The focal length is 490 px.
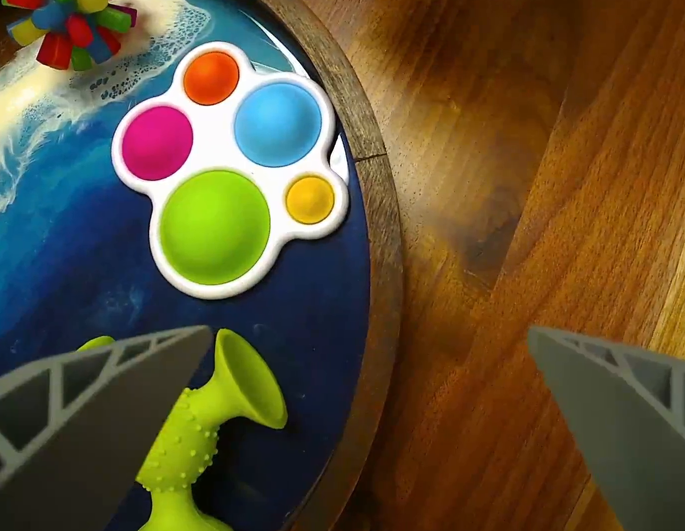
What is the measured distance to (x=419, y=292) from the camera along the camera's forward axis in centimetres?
25.5

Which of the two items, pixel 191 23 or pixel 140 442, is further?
pixel 191 23

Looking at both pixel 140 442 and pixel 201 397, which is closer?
pixel 140 442

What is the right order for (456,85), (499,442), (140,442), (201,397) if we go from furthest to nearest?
(456,85)
(499,442)
(201,397)
(140,442)

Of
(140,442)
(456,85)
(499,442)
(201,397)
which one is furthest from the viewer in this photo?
(456,85)

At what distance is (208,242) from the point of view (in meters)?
0.241

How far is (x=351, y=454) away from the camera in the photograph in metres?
0.207

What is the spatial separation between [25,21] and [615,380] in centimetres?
30.1

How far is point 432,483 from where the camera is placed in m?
0.245

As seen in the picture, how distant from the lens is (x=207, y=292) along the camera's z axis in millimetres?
250

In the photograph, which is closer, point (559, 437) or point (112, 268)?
point (559, 437)

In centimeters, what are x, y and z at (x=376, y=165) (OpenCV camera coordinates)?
(1.5, -4.3, 21.4)

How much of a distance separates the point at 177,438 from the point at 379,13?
25.1 cm

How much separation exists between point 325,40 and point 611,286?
190 millimetres

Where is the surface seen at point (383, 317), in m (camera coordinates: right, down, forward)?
(0.017, 0.023, 0.209)

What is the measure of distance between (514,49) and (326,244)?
0.156 m

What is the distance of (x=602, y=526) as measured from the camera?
9.05 inches

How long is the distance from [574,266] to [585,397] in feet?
0.568

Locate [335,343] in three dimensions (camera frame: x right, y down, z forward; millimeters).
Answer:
(-3, 39, 245)

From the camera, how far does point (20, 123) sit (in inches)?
11.27

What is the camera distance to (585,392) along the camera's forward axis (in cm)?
8.9

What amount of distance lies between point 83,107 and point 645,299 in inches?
13.25

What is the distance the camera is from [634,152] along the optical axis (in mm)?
244
